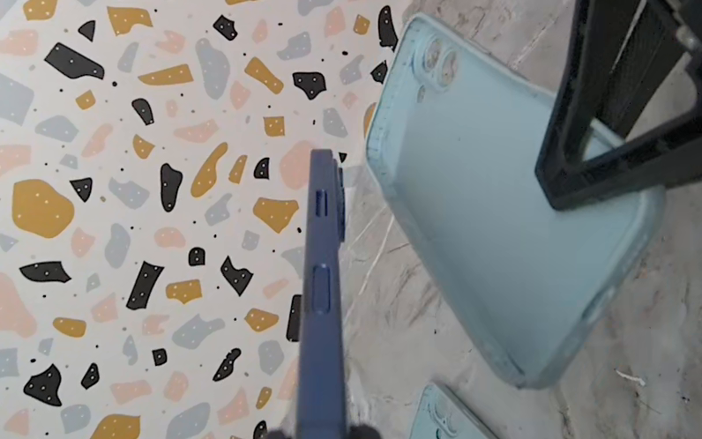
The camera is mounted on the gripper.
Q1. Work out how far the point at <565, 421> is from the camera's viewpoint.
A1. About 38.4 centimeters.

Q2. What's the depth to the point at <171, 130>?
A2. About 64.7 centimeters.

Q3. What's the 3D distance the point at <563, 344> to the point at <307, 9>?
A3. About 57.0 centimeters.

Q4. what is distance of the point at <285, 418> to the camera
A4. About 77.1 centimeters.

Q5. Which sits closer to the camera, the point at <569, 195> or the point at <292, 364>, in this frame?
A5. The point at <569, 195>.

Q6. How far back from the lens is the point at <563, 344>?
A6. About 17.8 centimeters.

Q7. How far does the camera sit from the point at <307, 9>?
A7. About 67.1 centimeters.

